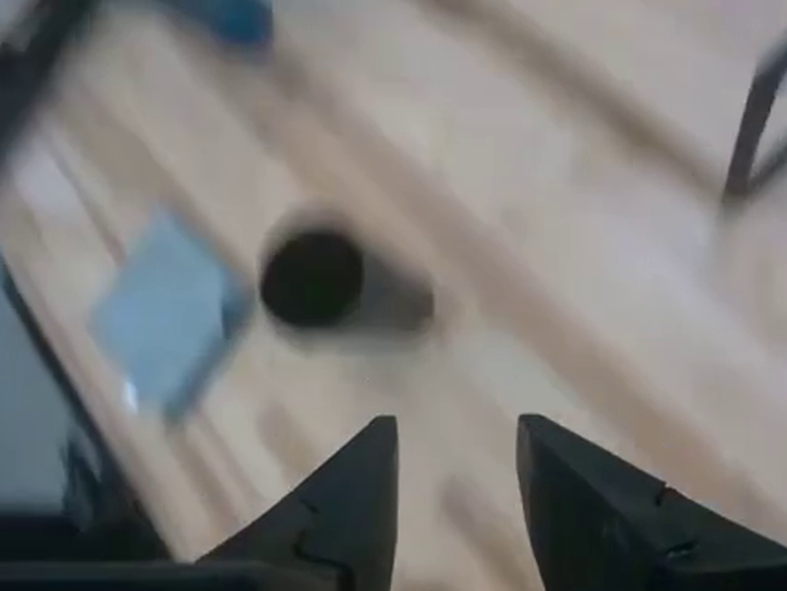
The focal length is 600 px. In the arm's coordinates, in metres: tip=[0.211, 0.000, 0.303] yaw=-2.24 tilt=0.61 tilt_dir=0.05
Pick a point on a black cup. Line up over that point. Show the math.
Black cup: pixel (316, 281)
Going straight down, the gripper lands at: (614, 398)
Error right in the image: about -0.157 m
Error up in the image: about 0.070 m
Image right, in the arm's axes = (cos(yaw), sin(yaw)) = (cos(-2.24), sin(-2.24)) = (-0.620, -0.784)
Image up, in the arm's axes = (-sin(yaw), cos(yaw)) = (0.784, -0.620)
Move = error right * image right + error up * image up = -0.157 * (-0.620, -0.784) + 0.070 * (0.784, -0.620) = (0.152, 0.080) m
New position = tip + move = (0.211, 0.000) + (0.152, 0.080) = (0.363, 0.080) m
Distance to move = sqrt(0.152^2 + 0.080^2) = 0.172 m
Already lined up (within 0.02 m)? 0.172 >= 0.02, so no
